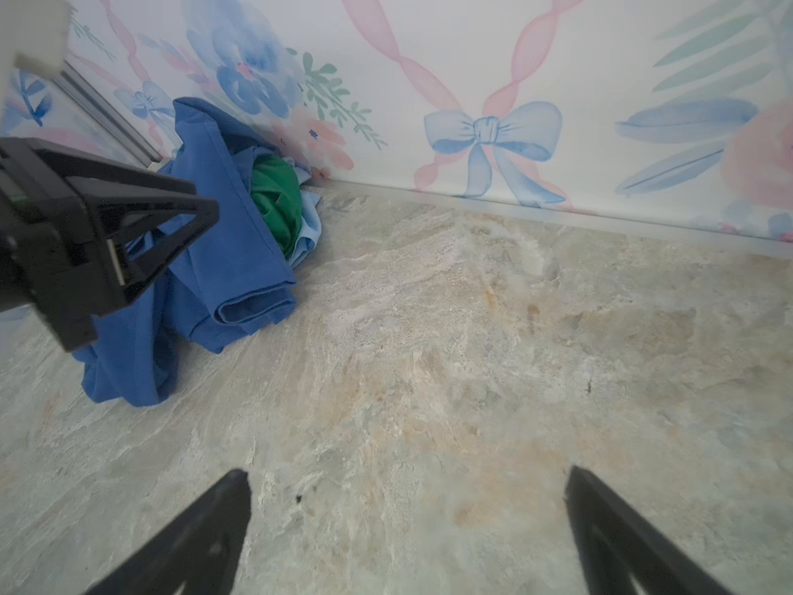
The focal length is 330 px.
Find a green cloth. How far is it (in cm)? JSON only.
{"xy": [277, 197], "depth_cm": 39.8}
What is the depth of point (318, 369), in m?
0.359
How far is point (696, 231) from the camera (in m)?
0.333
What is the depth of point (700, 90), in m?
0.252
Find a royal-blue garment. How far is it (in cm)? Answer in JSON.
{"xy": [221, 294], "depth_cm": 32.8}
